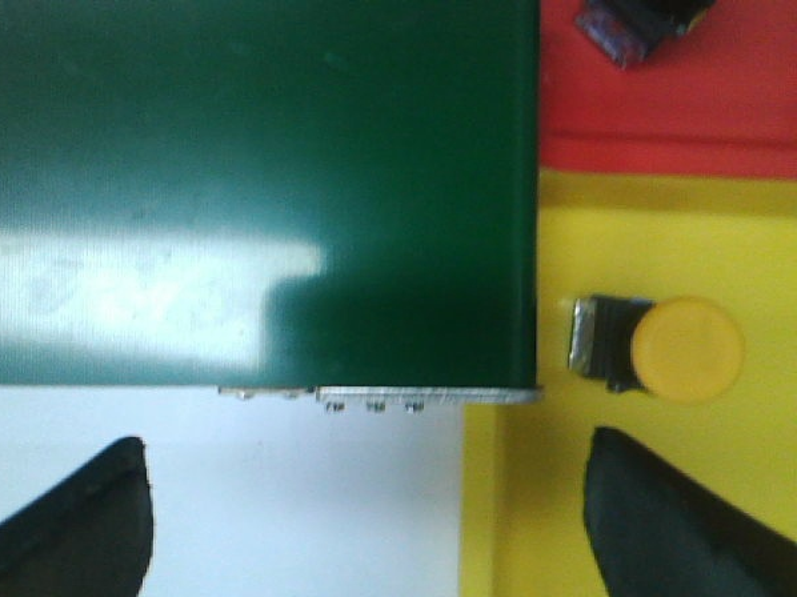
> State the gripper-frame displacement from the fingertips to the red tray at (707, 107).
0.150 m to the right, then 0.049 m up, then 0.216 m forward
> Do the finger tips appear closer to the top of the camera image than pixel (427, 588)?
yes
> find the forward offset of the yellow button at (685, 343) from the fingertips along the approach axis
0.106 m
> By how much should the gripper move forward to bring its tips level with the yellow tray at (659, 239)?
0.192 m
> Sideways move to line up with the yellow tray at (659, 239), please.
0.127 m to the right
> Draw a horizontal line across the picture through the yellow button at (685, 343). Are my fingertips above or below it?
below
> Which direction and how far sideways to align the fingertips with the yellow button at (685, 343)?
0.103 m to the right
